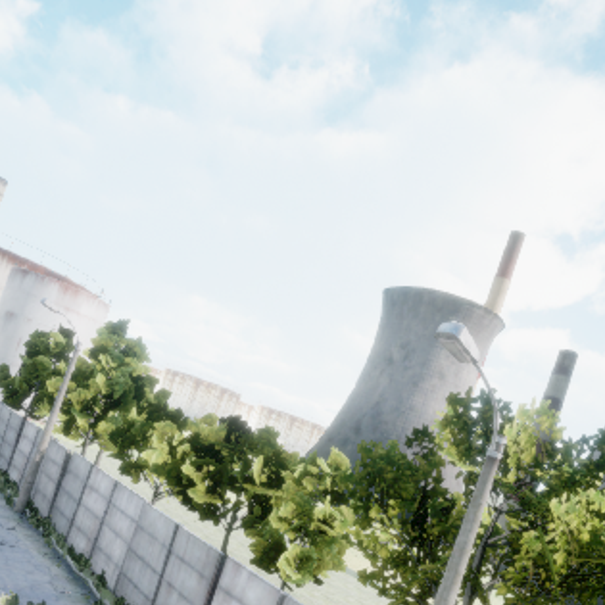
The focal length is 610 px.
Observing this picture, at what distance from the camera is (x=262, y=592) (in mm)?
15817

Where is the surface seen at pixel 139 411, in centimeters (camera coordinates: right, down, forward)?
(-1120, 762, 4028)

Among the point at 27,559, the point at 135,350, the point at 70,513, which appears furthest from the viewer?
the point at 135,350

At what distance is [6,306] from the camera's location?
73908 mm

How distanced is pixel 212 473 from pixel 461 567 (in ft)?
51.0

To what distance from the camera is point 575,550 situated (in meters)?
13.8

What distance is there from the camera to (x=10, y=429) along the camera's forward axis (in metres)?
36.8

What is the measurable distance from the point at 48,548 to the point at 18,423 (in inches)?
572

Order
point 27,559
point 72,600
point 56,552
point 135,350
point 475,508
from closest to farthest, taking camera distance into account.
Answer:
point 475,508 < point 72,600 < point 27,559 < point 56,552 < point 135,350

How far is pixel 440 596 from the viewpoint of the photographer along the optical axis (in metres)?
10.7

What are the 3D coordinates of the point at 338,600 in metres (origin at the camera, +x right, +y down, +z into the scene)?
(2.09, 17.45, 33.54)

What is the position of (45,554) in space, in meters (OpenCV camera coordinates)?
(-10.60, 10.33, 22.98)

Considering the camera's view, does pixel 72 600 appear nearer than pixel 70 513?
Yes

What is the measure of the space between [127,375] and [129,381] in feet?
1.17

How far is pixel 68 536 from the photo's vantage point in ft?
84.2

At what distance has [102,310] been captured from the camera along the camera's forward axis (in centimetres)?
7894

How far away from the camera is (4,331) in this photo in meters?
72.7

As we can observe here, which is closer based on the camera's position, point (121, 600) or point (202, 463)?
point (121, 600)

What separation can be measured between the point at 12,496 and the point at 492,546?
24823 mm

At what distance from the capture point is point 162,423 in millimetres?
28580

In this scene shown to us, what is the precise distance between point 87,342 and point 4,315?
33.6ft

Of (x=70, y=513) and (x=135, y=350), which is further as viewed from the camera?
(x=135, y=350)

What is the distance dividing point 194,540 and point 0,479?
21.1 metres
